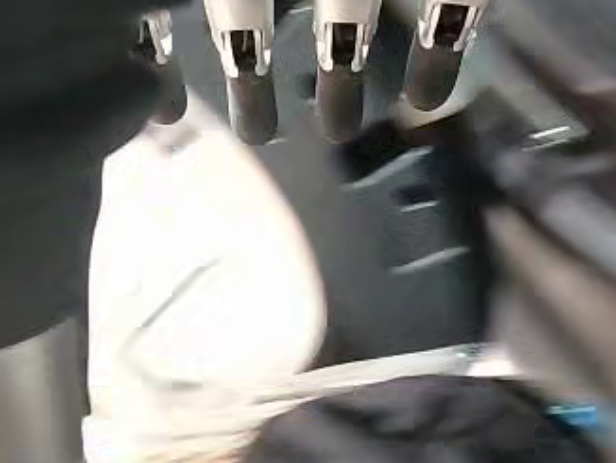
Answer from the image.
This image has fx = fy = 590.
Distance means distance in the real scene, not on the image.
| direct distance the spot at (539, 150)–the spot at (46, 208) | 8 inches |
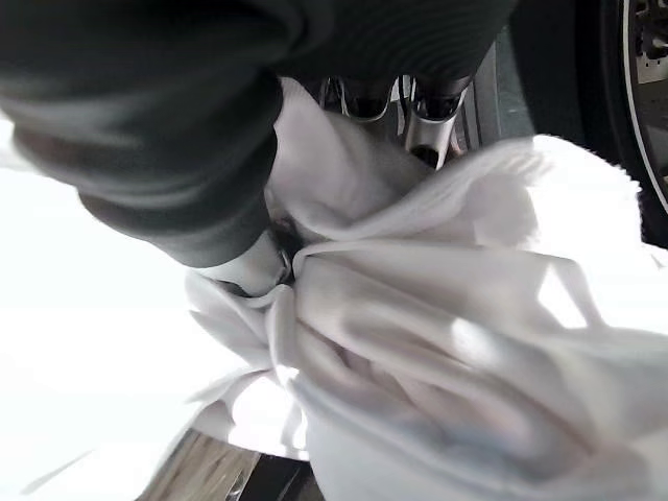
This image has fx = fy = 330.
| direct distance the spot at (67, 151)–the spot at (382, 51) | 2 inches |
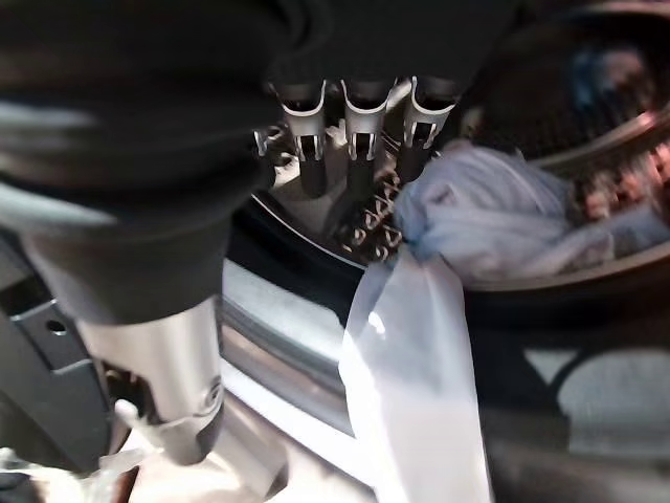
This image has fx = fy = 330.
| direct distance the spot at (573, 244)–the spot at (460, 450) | 6 inches |
